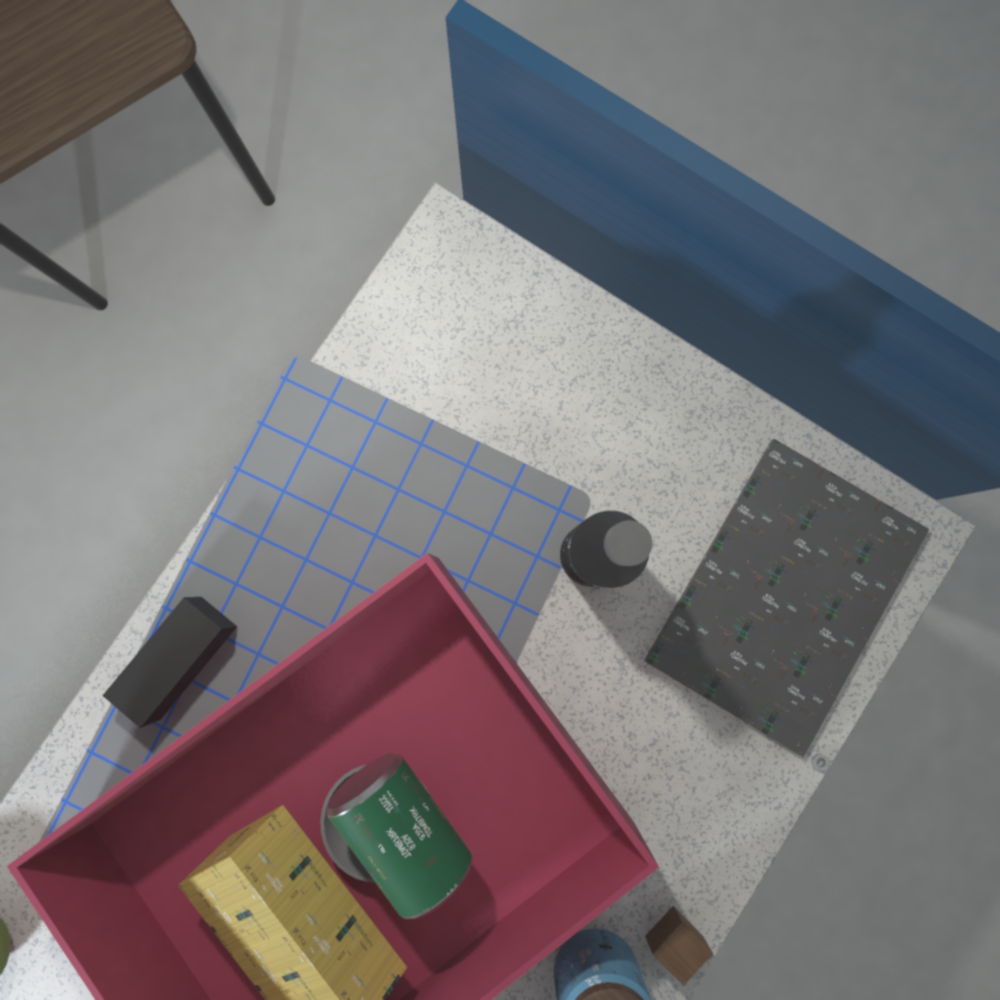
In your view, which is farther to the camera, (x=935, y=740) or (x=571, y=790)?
(x=935, y=740)

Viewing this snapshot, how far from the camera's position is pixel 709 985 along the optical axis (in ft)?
4.805

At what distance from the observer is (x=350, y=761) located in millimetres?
754

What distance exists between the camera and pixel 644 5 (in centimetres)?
165.1

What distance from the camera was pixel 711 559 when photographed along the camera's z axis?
767mm

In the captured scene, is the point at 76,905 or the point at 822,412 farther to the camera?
the point at 822,412

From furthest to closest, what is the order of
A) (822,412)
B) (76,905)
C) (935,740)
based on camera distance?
(935,740)
(822,412)
(76,905)

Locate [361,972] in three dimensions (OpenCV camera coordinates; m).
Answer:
(-0.110, 0.375, 0.656)

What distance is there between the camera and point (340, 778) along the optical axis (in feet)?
2.375

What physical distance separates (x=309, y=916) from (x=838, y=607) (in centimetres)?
52.8

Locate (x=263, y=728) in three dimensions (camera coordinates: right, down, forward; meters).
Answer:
(-0.217, 0.209, 0.757)

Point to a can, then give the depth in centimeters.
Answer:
(400, 836), 64.2 centimeters

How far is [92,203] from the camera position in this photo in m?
1.611

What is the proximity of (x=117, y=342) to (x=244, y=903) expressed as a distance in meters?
1.242

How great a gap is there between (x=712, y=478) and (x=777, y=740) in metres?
0.246

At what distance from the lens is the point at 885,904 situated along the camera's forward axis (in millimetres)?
1478

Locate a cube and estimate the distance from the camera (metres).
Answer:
[678, 945], 0.706 metres

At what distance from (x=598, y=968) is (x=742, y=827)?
0.606 ft

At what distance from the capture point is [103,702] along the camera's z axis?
764 mm
